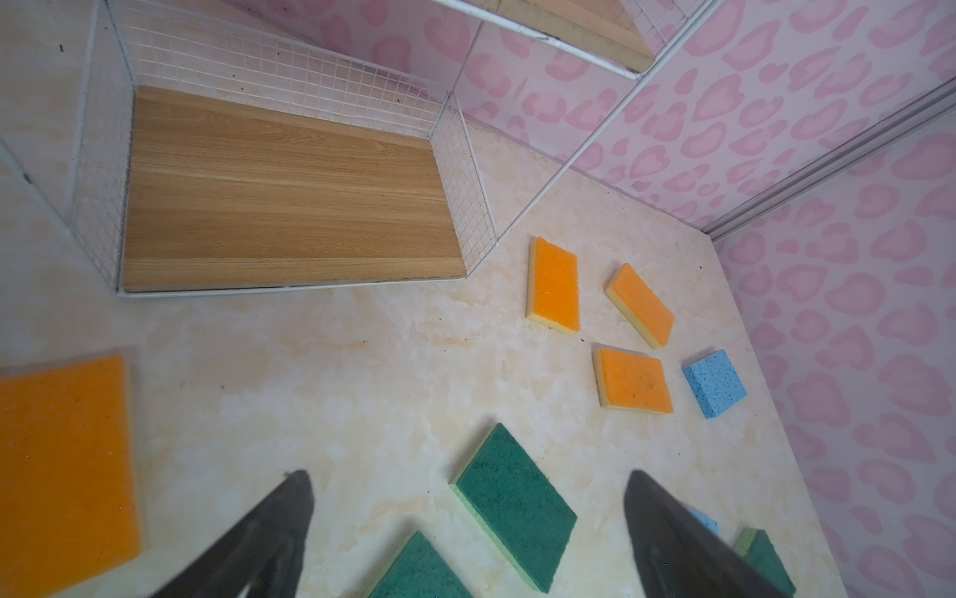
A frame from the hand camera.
How much do the fingers need to go left or right to get in line with the dark green sponge seen at (419, 576)? A rough figure will do. Spell it out.
Answer:
Left: three centimetres
up or down in the picture so the gripper points at the dark green sponge seen at (419, 576)
Answer:
Down
Would the gripper still be short of the dark green sponge seen at (419, 576) after advancing 10 centimetres in the direction it points?
Answer:
Nope
